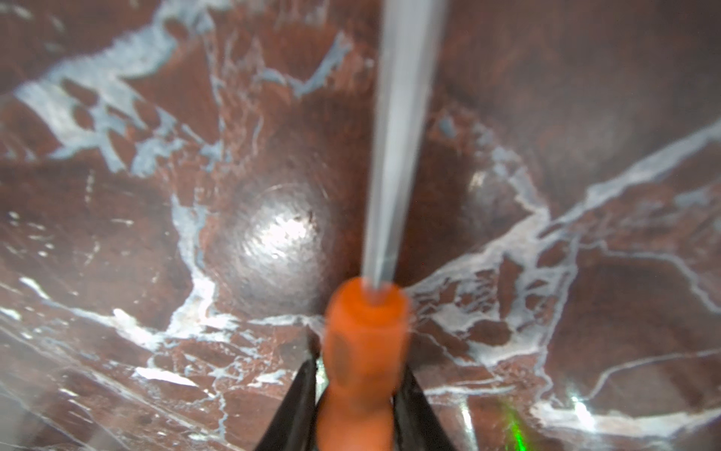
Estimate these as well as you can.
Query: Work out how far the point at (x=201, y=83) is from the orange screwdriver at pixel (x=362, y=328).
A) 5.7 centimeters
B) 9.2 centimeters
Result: A) 5.7 centimeters
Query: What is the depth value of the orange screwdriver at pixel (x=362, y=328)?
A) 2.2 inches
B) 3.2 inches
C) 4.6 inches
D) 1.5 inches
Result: A) 2.2 inches
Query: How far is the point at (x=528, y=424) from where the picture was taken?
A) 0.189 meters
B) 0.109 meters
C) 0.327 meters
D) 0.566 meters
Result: B) 0.109 meters
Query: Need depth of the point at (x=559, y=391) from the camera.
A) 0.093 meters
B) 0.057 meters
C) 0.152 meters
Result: A) 0.093 meters
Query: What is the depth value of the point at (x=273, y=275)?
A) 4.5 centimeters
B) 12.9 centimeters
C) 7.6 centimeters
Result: C) 7.6 centimeters
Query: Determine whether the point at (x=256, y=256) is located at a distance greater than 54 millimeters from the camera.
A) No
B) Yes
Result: B) Yes
